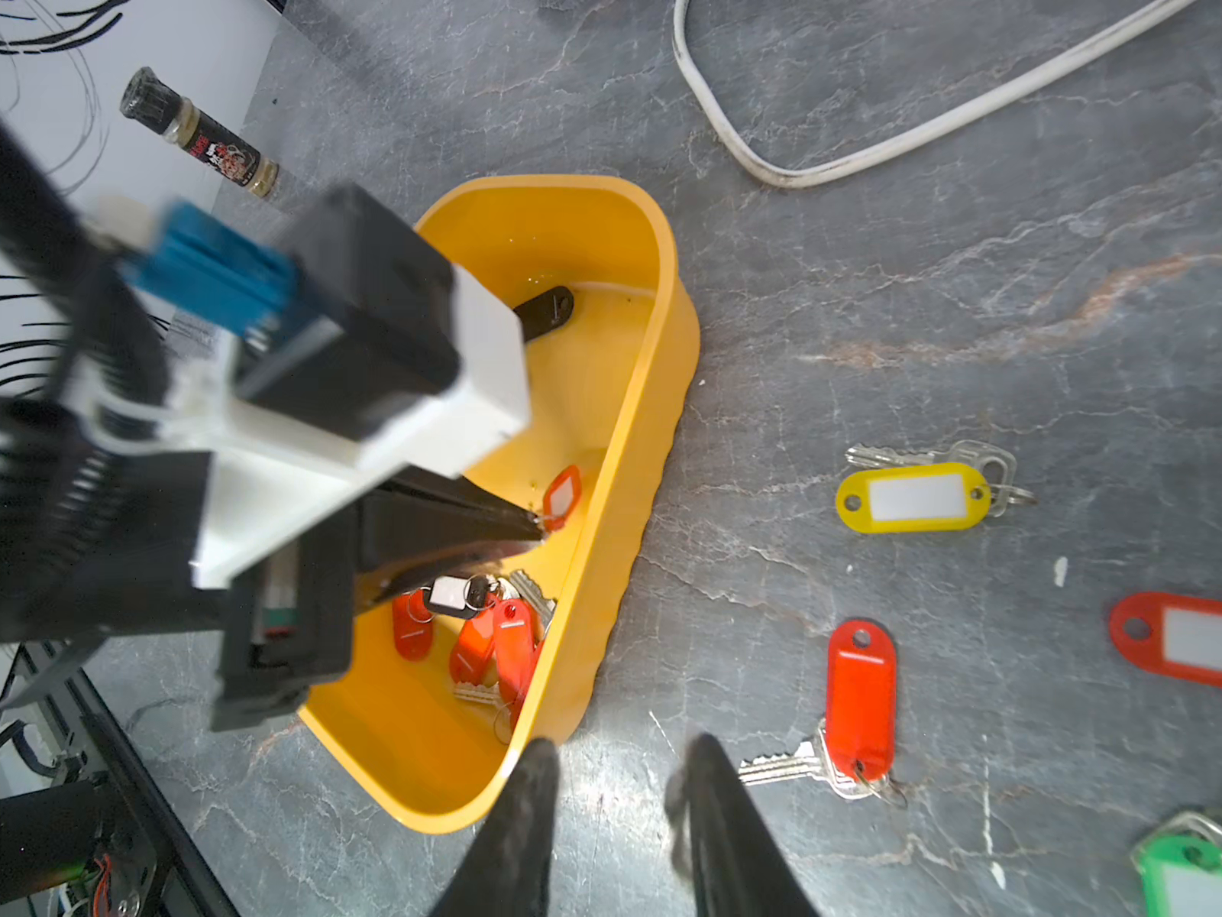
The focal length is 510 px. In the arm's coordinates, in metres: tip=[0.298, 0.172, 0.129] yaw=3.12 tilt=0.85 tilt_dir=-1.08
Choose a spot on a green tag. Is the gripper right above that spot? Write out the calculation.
Green tag: at (1189, 873)
Spot straight below the gripper: (776, 671)
Offset right in the picture ≈ 0.106 m
Offset up in the picture ≈ -0.040 m
Picture right, in the arm's axes = (cos(yaw), sin(yaw)) = (cos(3.12), sin(3.12)) = (-1.000, 0.022)
Picture up, in the arm's axes = (-sin(yaw), cos(yaw)) = (-0.022, -1.000)
Move = offset right × picture right + offset up × picture up = 0.106 × (-1.000, 0.022) + (-0.040) × (-0.022, -1.000) = (-0.105, 0.042) m
New position = tip + move = (0.298, 0.172) + (-0.105, 0.042) = (0.193, 0.214) m
Length of the move = √((-0.105)² + 0.042²) = 0.113 m
Lined up (within 0.02 m)? 0.113 ≥ 0.02, so no
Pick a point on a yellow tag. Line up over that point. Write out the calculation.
Yellow tag: at (912, 496)
Spot straight below the gripper: (776, 671)
Offset right in the picture ≈ 0.053 m
Offset up in the picture ≈ 0.059 m
Picture right, in the arm's axes = (cos(yaw), sin(yaw)) = (cos(3.12), sin(3.12)) = (-1.000, 0.022)
Picture up, in the arm's axes = (-sin(yaw), cos(yaw)) = (-0.022, -1.000)
Move = offset right × picture right + offset up × picture up = 0.053 × (-1.000, 0.022) + 0.059 × (-0.022, -1.000) = (-0.054, -0.058) m
New position = tip + move = (0.298, 0.172) + (-0.054, -0.058) = (0.244, 0.114) m
Length of the move = √((-0.054)² + (-0.058)²) = 0.079 m
Lined up before the move (within 0.02 m)? 0.079 ≥ 0.02, so no
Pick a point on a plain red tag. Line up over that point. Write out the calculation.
Plain red tag: at (858, 700)
Spot straight below the gripper: (776, 671)
Offset right in the picture ≈ 0.028 m
Offset up in the picture ≈ -0.007 m
Picture right, in the arm's axes = (cos(yaw), sin(yaw)) = (cos(3.12), sin(3.12)) = (-1.000, 0.022)
Picture up, in the arm's axes = (-sin(yaw), cos(yaw)) = (-0.022, -1.000)
Move = offset right × picture right + offset up × picture up = 0.028 × (-1.000, 0.022) + (-0.007) × (-0.022, -1.000) = (-0.028, 0.008) m
New position = tip + move = (0.298, 0.172) + (-0.028, 0.008) = (0.270, 0.180) m
Length of the move = √((-0.028)² + 0.008²) = 0.029 m
Lined up before the move (within 0.02 m)? 0.029 ≥ 0.02, so no
